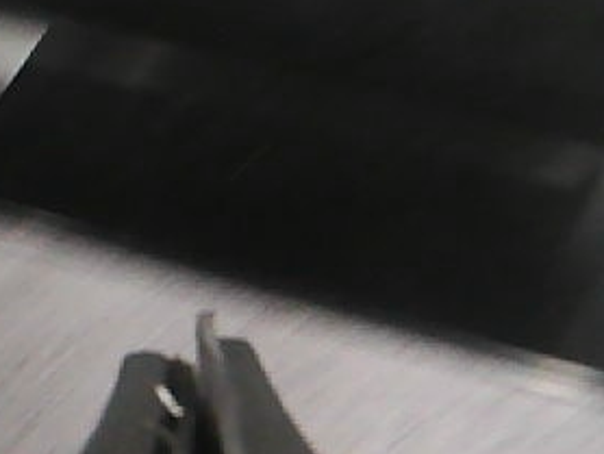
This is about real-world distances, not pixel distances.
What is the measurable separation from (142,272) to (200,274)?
1.7cm

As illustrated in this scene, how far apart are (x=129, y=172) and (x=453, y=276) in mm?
97

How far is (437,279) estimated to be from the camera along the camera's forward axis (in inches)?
11.99

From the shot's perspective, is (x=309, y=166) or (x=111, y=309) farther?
(x=309, y=166)

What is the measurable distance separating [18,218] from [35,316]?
0.031 m

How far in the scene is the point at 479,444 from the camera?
0.284 m

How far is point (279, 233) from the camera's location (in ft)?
1.011

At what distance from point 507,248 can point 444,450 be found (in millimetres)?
62

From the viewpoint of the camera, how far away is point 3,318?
0.288m

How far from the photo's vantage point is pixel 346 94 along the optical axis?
341 millimetres

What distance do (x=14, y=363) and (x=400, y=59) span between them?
6.22 inches

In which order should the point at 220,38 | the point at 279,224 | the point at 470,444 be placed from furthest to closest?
the point at 220,38 > the point at 279,224 > the point at 470,444

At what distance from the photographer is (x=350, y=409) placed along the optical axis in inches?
11.23

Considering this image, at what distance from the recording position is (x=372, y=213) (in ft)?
1.034

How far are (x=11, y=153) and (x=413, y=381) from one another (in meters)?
0.133

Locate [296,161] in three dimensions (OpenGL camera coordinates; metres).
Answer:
(-0.002, 0.020, -0.323)

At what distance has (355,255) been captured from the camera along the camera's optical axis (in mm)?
306

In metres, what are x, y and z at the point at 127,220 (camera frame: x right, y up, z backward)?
(-0.050, 0.002, -0.305)

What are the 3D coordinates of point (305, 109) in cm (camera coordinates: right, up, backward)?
(0.1, 3.7, -33.5)

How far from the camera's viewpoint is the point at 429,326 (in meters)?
0.296

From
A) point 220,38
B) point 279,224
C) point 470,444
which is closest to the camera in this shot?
point 470,444

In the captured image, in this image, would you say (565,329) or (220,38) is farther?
(220,38)

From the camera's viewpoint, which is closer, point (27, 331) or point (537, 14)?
point (27, 331)
